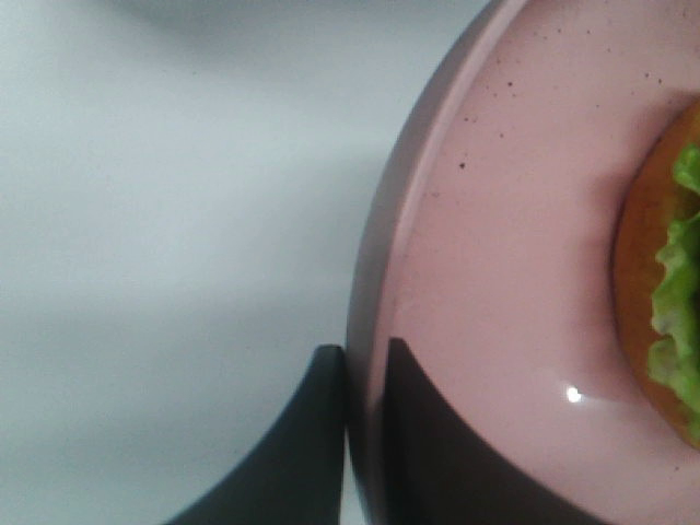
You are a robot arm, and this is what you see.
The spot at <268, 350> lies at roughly 12.0 inches from the camera.
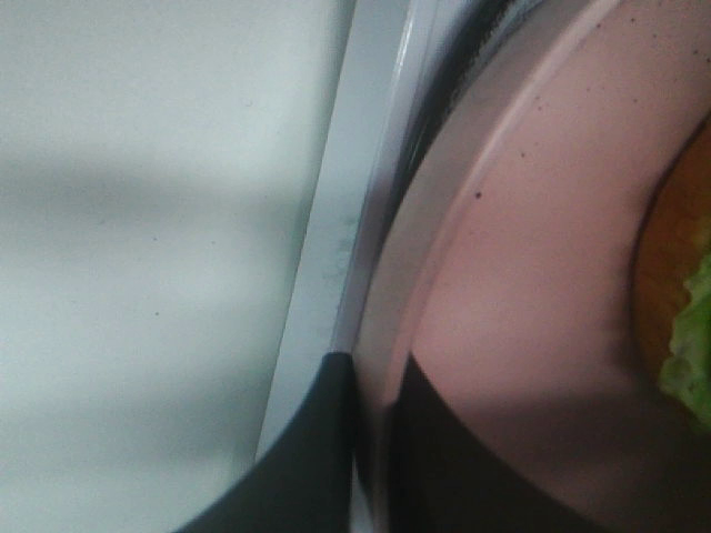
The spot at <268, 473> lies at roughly 2.9 inches from the camera.
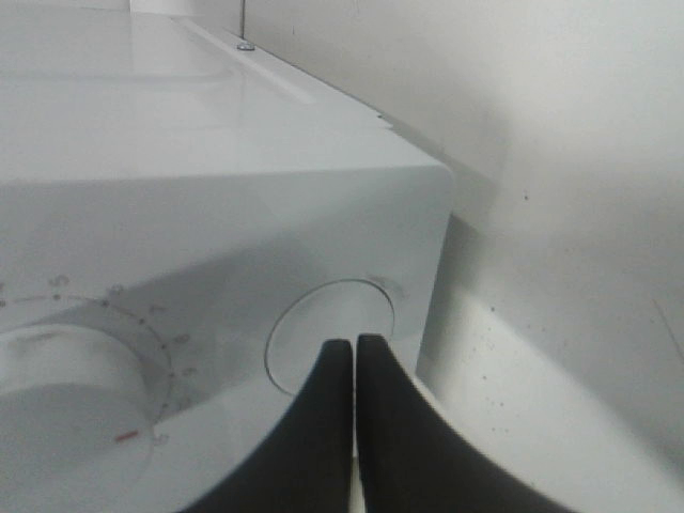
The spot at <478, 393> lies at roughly 6.2 inches from the camera.
